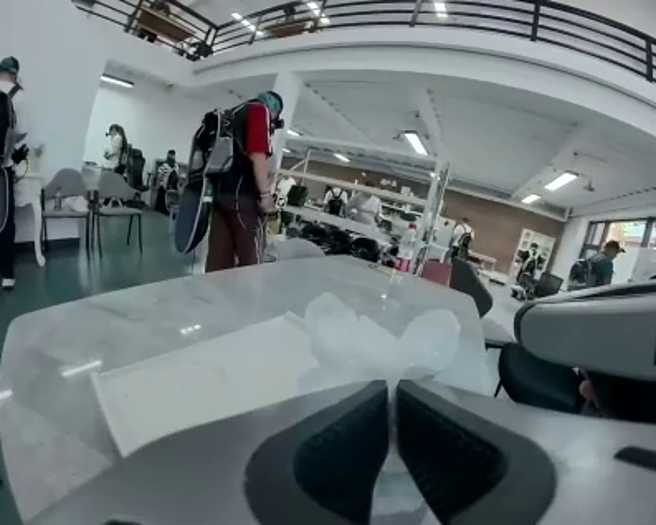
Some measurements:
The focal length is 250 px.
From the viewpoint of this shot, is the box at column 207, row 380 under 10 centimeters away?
No.
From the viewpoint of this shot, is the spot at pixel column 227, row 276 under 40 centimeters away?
No.
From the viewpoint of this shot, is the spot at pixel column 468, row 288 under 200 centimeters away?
Yes.
